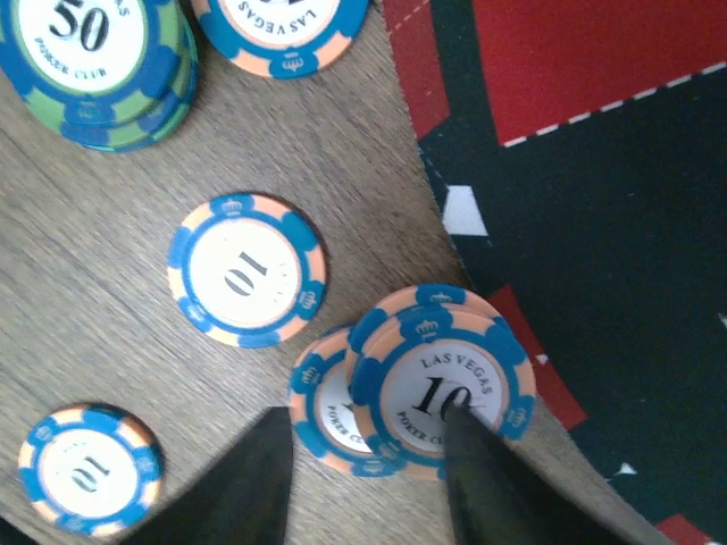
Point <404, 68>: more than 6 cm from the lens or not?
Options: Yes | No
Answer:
Yes
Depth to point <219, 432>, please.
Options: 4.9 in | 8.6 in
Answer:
4.9 in
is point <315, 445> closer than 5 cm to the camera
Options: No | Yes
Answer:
No
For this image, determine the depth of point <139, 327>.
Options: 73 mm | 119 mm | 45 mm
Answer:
119 mm
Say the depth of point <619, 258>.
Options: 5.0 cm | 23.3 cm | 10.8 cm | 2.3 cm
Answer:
10.8 cm
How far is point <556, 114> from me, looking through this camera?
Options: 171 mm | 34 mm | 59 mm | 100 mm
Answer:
100 mm
